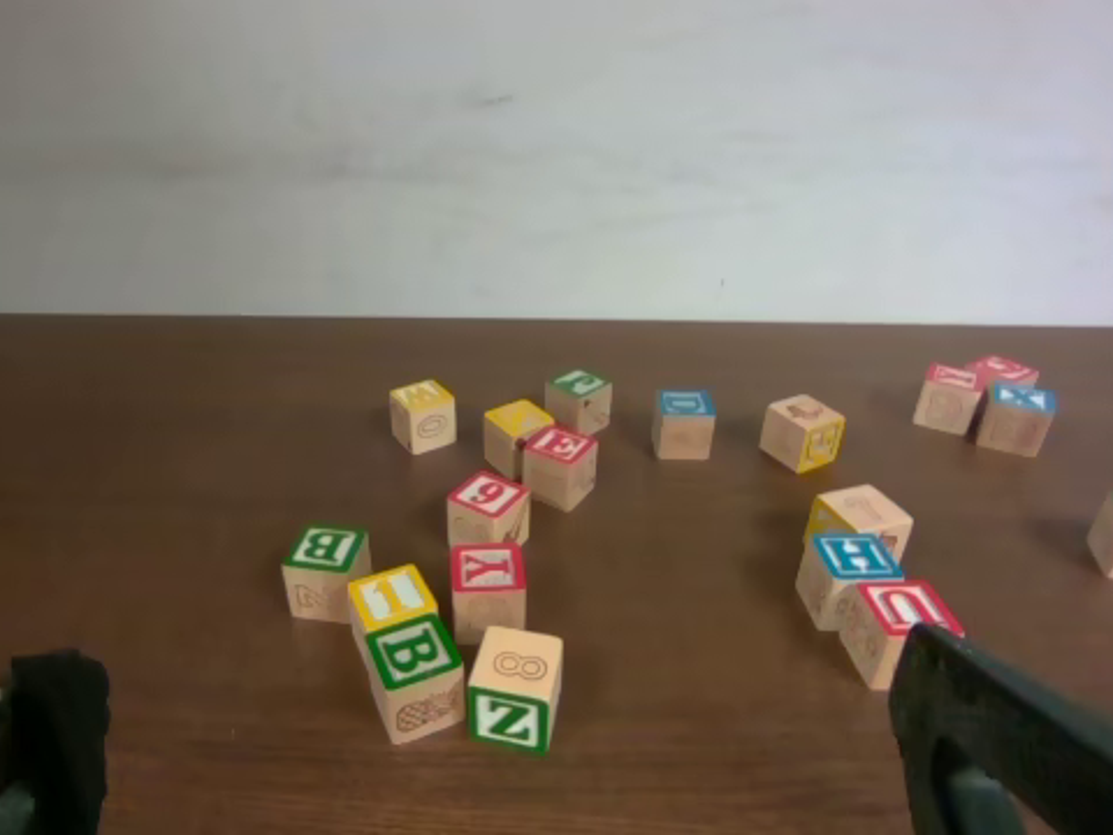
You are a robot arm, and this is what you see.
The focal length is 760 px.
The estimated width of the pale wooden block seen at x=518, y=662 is 3 centimeters.
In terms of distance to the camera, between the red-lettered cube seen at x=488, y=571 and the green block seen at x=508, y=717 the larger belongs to the red-lettered cube.
